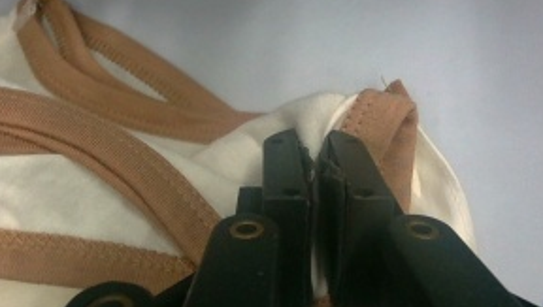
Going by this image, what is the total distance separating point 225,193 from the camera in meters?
0.110

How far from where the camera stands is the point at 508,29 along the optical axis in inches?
5.45

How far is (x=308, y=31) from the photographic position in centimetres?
14.6

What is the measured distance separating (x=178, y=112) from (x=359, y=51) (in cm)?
6.6

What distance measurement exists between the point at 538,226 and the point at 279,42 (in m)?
0.100

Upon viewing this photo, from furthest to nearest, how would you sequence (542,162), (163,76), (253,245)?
(163,76) > (542,162) > (253,245)

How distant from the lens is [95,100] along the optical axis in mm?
145

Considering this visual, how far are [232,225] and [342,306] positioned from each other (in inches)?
1.13

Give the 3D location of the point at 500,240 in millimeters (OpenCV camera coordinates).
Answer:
(67, 25, 119)

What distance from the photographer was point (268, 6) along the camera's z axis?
0.151 metres

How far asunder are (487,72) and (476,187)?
0.130 ft

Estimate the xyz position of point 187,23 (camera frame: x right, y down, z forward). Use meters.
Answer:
(-0.031, -0.049, 0.152)

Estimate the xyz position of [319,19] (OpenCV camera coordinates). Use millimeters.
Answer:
(17, -48, 147)

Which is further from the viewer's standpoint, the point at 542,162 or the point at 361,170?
the point at 542,162

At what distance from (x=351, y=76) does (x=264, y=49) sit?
32 millimetres

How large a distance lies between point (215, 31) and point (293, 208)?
0.094 m

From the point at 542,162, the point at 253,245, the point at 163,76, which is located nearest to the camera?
the point at 253,245

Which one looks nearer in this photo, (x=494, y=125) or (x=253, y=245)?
(x=253, y=245)

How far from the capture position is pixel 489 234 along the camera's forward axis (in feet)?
0.392

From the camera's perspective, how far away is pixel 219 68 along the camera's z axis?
145mm

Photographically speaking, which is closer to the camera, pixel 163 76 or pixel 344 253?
pixel 344 253

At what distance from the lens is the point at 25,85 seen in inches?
5.88

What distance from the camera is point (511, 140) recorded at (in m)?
0.127
